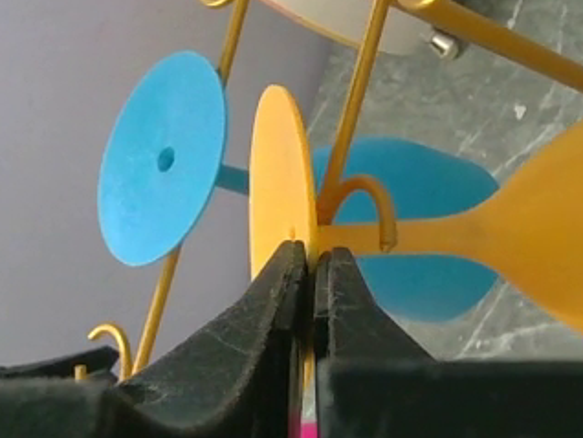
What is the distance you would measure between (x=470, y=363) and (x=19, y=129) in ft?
2.563

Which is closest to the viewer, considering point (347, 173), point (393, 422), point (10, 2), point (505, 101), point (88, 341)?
point (393, 422)

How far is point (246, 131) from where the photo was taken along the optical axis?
86.2 centimetres

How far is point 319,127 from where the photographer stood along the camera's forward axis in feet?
2.721

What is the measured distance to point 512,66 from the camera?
584mm

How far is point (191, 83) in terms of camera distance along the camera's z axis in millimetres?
250

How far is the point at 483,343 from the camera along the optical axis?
561 mm

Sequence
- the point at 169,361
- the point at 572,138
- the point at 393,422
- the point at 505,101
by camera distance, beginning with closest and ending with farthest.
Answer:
the point at 393,422 → the point at 169,361 → the point at 572,138 → the point at 505,101

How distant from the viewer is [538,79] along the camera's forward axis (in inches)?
21.93

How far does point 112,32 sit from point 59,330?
0.341 metres

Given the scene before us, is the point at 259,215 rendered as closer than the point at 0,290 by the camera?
Yes

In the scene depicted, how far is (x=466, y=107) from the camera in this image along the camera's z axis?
623 millimetres

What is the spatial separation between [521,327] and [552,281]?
1.235ft

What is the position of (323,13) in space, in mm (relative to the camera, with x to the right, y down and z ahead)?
(25, -157, 541)

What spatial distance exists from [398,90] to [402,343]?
0.643m

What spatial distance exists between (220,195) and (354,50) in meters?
0.237

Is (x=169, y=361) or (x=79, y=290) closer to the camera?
(x=169, y=361)

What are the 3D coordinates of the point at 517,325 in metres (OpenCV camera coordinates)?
(0.170, 0.079, 0.534)

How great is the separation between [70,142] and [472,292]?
56.6cm

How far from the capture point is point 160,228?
0.242 meters

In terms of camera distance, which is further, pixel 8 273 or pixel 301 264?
pixel 8 273

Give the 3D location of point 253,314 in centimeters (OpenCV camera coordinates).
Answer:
(-0.5, 1.3, 10.4)

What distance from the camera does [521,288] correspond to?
0.183m
